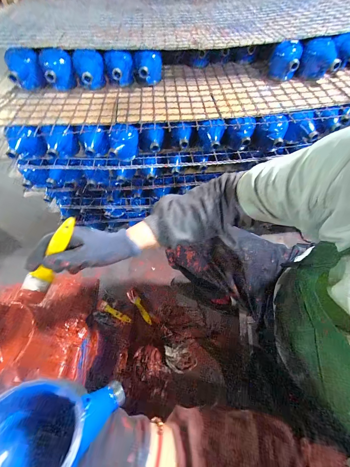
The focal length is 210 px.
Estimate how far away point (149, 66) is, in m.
0.575
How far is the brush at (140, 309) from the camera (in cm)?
80.1
